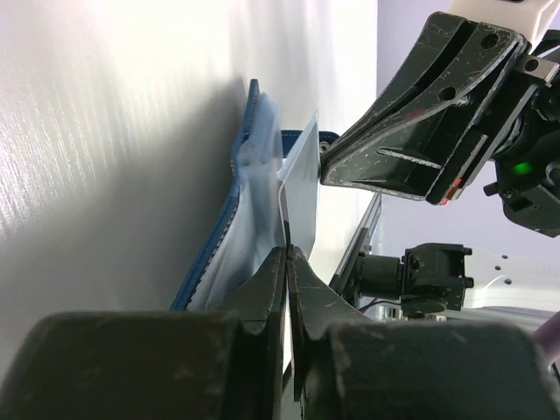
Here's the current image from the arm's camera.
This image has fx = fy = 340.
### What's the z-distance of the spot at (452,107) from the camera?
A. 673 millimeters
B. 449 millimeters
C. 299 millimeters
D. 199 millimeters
D

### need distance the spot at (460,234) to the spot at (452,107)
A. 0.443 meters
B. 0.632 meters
B

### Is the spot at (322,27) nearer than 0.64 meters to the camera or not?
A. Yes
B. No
A

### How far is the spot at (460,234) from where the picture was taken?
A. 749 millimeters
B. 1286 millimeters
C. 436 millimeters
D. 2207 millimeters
A

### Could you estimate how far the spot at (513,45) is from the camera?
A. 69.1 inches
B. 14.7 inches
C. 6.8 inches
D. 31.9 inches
C

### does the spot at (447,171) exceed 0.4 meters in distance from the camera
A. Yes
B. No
B

